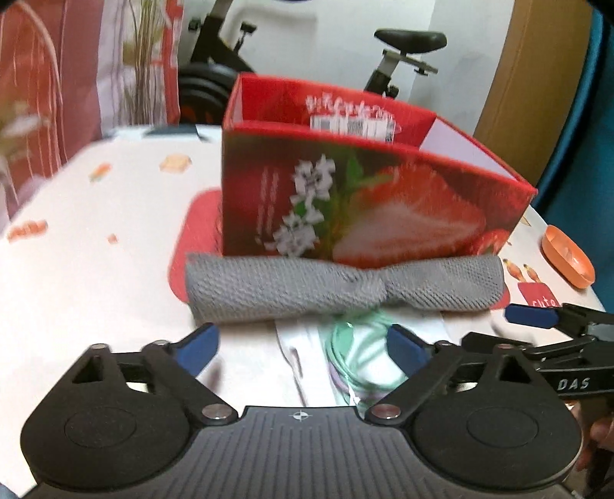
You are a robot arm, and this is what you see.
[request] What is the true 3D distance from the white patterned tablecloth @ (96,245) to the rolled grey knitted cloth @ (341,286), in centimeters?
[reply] approximately 23.6 centimeters
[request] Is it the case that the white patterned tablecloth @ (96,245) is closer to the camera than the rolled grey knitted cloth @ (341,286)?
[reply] no
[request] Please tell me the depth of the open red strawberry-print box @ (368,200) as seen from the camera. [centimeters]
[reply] approximately 20.5 centimeters
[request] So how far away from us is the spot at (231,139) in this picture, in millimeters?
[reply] approximately 159 millimeters
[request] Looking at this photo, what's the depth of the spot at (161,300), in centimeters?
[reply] approximately 20.8 centimeters
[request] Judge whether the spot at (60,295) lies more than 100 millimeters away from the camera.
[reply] yes
